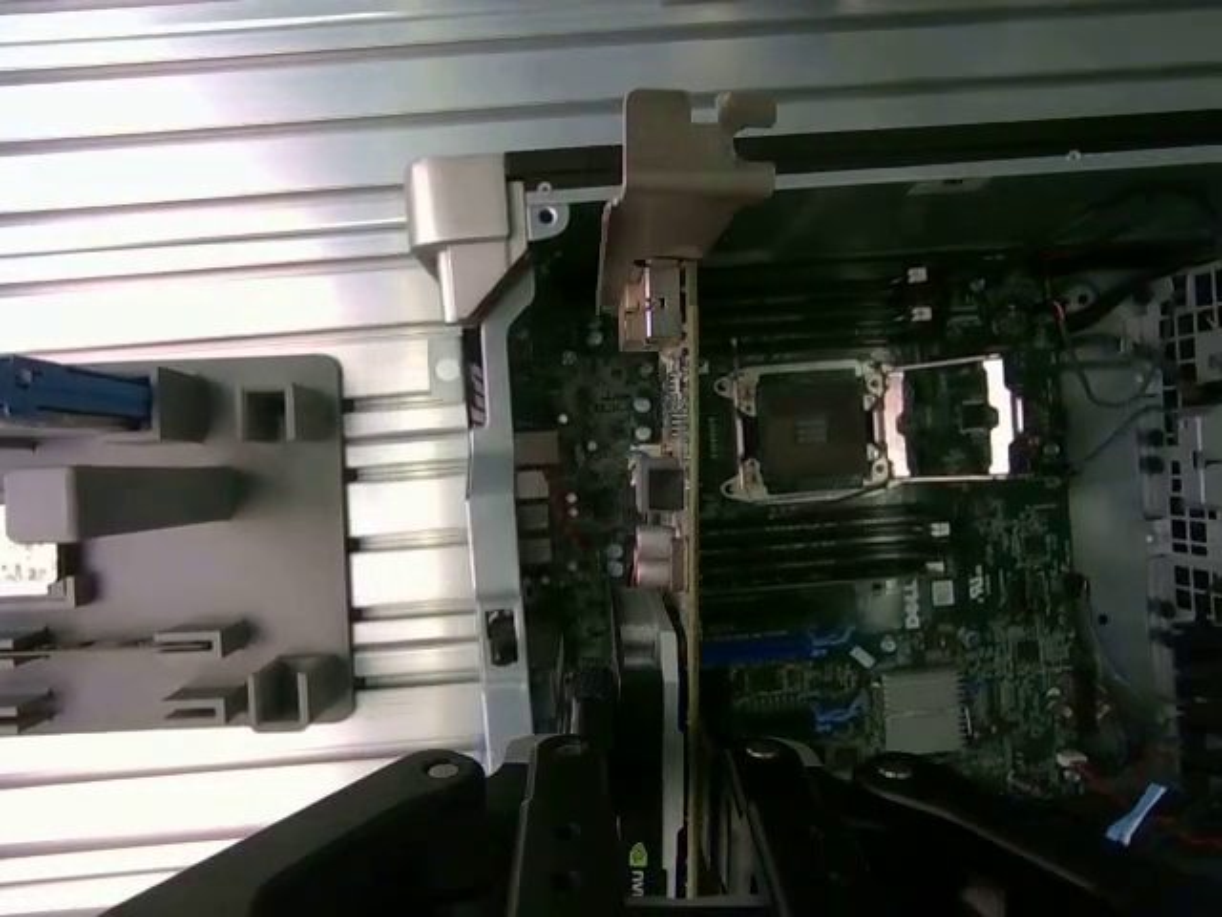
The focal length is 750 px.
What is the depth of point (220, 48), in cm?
42.4
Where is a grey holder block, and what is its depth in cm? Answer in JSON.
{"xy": [73, 505], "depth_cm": 28.2}
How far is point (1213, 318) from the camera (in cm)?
38.7
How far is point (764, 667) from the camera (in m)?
0.41
